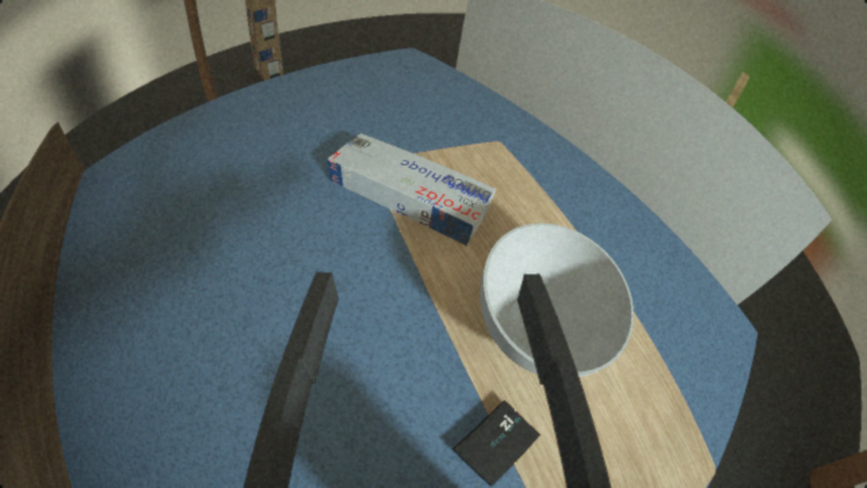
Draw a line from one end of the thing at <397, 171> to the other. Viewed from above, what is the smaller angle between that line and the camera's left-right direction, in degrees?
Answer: 28°.
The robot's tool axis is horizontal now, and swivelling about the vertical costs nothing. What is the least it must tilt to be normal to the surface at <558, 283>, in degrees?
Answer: 45°.
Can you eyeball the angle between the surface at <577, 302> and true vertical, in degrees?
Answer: 44°.
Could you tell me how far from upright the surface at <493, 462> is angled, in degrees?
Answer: 90°.
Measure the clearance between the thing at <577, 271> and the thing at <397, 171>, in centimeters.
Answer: 4.4 centimetres.
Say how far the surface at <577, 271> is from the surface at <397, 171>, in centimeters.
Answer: 22.0 centimetres.
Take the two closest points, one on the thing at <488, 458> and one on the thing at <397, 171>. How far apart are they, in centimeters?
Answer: 16.3 centimetres.
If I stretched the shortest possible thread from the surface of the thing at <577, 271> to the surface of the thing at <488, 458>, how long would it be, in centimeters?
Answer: 3.3 centimetres.
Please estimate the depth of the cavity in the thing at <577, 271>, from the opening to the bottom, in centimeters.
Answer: 6.6 centimetres.
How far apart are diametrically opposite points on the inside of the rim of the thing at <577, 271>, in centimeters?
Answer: 13.3 centimetres.
